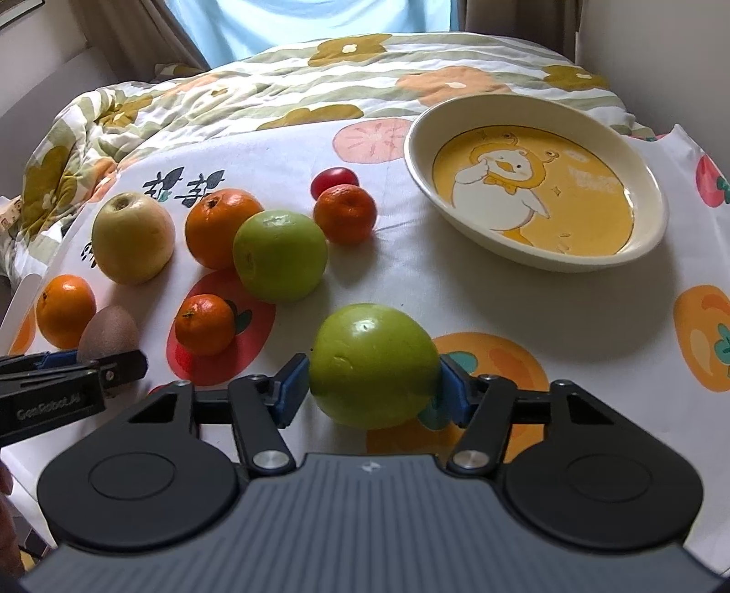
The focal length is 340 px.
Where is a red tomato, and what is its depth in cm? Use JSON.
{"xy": [338, 175], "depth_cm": 23.1}
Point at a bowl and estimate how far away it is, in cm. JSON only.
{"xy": [538, 182], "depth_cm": 22.9}
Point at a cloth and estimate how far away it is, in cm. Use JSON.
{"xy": [639, 332], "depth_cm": 15.8}
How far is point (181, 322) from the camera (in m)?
0.169
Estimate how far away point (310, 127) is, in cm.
32.4
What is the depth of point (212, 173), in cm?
30.1
